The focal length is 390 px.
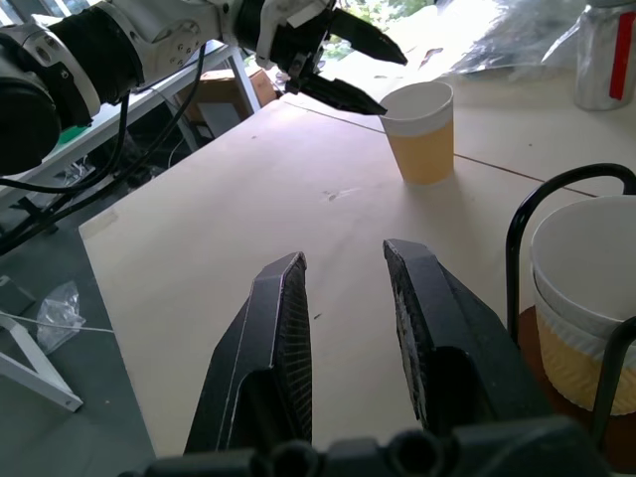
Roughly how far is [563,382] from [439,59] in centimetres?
48.9

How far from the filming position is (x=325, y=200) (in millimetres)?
458

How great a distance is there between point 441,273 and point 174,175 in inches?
25.64

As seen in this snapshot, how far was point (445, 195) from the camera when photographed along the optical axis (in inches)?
15.59

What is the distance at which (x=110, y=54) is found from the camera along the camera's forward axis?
0.871ft

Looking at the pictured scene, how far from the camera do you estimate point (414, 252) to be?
0.09 m

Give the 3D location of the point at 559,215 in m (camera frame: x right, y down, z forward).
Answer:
(0.117, -0.011, 0.185)

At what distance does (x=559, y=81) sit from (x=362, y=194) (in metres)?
0.29

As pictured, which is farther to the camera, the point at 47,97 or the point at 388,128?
the point at 388,128

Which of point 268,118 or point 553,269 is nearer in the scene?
point 553,269

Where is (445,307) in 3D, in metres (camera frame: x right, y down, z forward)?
(0.023, 0.012, 0.069)

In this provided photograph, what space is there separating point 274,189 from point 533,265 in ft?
1.24

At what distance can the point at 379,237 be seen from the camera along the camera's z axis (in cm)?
37.8

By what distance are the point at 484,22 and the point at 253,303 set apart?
0.61m

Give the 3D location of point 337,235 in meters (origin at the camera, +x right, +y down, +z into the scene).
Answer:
(0.025, -0.003, 0.402)

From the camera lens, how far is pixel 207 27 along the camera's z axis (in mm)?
302

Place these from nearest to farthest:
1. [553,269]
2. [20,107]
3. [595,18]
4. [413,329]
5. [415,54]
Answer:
1. [413,329]
2. [553,269]
3. [20,107]
4. [595,18]
5. [415,54]

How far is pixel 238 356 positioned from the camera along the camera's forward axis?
2.67 inches

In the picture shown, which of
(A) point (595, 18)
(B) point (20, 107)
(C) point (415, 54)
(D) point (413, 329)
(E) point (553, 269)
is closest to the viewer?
(D) point (413, 329)

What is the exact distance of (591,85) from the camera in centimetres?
40.3

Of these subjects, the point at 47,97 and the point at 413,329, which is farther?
the point at 47,97

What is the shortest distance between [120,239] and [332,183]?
0.31 m

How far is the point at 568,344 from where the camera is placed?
0.18 meters
